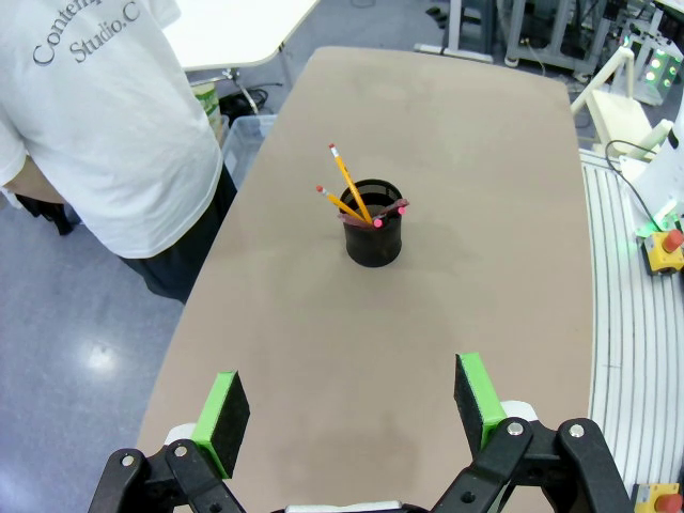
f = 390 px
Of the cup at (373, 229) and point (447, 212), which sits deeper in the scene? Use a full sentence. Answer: Comparing point (447, 212) and the cup at (373, 229), the more distant object is point (447, 212).
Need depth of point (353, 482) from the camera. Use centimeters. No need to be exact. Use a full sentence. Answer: Relative to the camera, point (353, 482) sits at a depth of 43 centimeters.
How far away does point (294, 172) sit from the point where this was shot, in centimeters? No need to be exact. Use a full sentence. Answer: The camera sees point (294, 172) at a depth of 66 centimeters.
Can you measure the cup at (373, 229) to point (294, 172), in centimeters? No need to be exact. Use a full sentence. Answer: Measured in 3D, the distance from the cup at (373, 229) to point (294, 172) is 25 centimeters.
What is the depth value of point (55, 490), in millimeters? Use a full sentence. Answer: The distance from the camera to point (55, 490) is 1235 millimeters.
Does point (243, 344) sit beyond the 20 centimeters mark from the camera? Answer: yes
